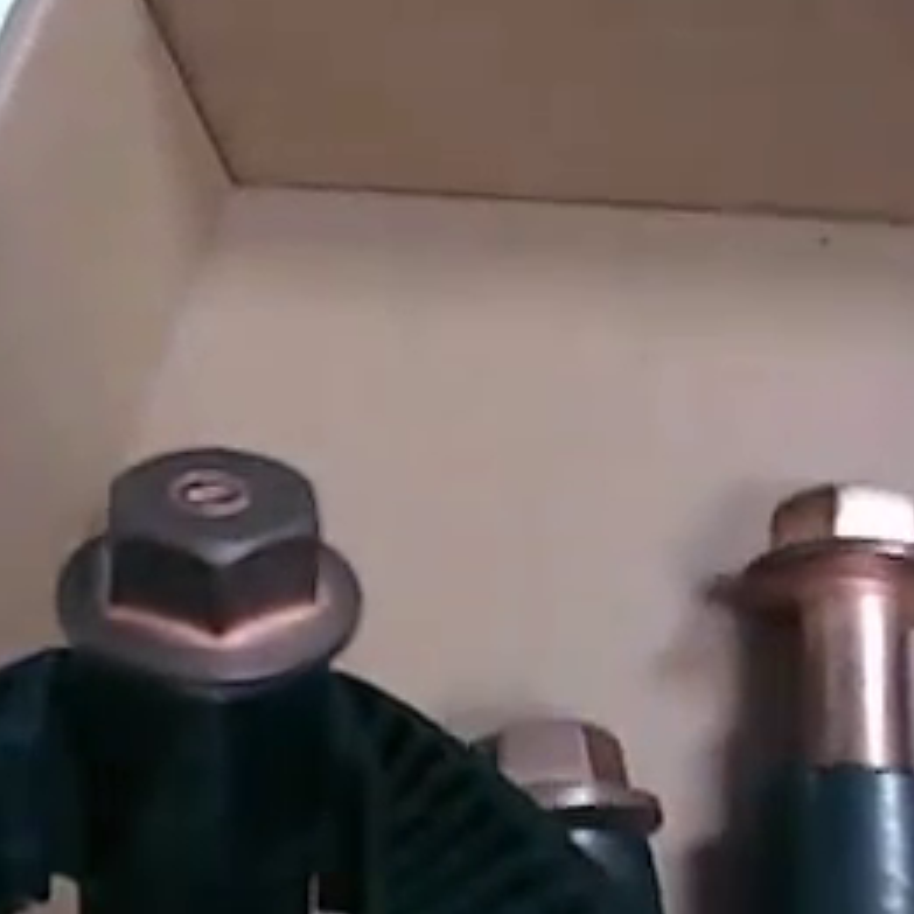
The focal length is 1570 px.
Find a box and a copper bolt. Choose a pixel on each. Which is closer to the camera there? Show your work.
Box: pixel (586, 208), depth ≈ 19.9 cm
Copper bolt: pixel (852, 565), depth ≈ 15.1 cm
Compare the depths: 15.1 < 19.9
Closer: copper bolt
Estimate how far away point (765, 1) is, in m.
0.16
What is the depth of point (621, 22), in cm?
16.9
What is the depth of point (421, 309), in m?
0.20
